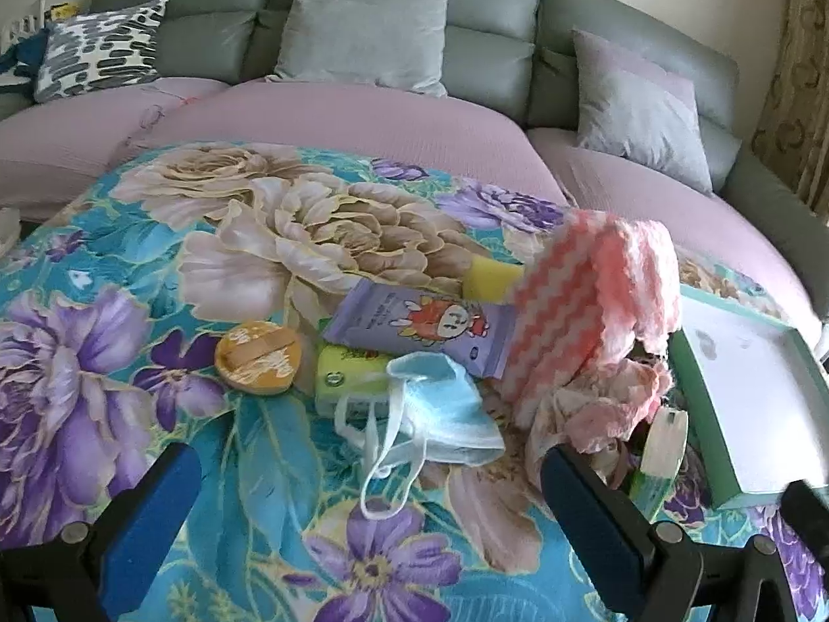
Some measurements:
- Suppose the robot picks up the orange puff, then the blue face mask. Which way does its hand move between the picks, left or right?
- right
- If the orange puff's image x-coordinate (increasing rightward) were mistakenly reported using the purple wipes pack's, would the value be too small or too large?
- too large
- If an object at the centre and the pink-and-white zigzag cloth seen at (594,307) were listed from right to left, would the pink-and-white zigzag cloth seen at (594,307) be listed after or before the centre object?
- before
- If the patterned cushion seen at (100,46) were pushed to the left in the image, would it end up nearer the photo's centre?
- no
